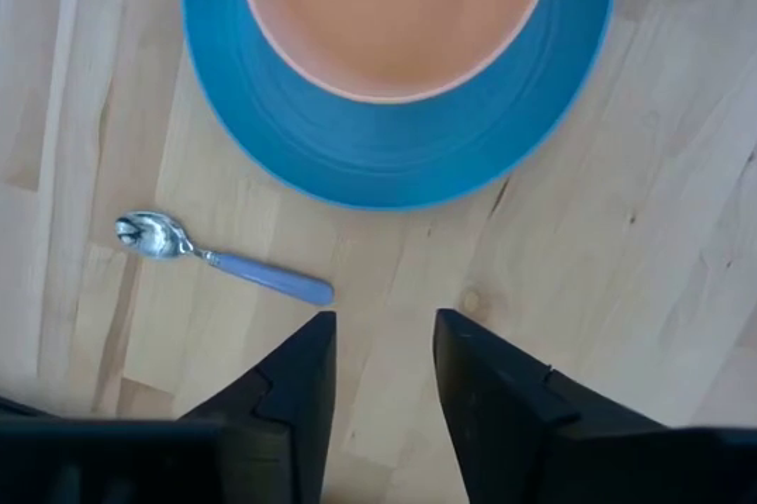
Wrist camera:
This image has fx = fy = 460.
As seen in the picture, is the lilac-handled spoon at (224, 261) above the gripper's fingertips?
yes
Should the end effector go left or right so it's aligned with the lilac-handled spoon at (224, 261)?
left
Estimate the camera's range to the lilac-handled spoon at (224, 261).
~34.3 centimeters
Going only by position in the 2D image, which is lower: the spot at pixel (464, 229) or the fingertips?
the fingertips
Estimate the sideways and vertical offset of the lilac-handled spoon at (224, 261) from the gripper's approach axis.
left: 9.3 centimeters; down: 6.6 centimeters
